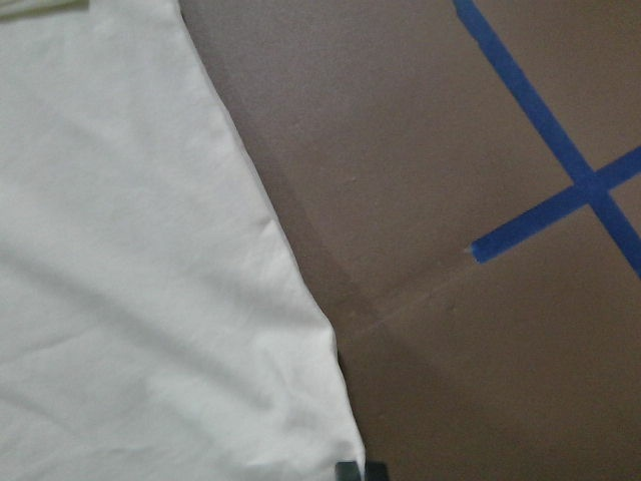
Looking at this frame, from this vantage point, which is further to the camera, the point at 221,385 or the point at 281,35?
the point at 281,35

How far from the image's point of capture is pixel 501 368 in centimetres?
19.2

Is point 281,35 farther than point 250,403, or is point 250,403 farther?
point 281,35

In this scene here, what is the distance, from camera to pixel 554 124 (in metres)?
0.208

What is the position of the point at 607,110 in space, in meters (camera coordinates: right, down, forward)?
(0.128, -0.058, 0.207)

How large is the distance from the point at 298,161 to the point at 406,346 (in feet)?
0.312

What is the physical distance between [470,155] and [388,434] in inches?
4.95

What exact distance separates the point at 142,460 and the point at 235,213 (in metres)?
0.112

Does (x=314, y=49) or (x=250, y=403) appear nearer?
(x=250, y=403)

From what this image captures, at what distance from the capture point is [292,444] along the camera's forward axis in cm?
18.4

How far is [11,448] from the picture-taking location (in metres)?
0.199

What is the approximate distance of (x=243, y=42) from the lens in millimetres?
227

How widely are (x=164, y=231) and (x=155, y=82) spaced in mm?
75

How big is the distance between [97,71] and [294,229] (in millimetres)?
128

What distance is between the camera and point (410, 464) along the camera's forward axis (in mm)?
188

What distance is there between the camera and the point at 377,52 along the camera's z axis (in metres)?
0.221

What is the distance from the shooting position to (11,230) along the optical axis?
0.710ft

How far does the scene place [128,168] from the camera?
0.713 ft

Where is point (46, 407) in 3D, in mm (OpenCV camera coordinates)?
(-120, 73, 201)

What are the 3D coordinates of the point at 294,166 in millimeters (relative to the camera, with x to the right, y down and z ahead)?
(-12, -33, 214)

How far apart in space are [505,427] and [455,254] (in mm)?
73
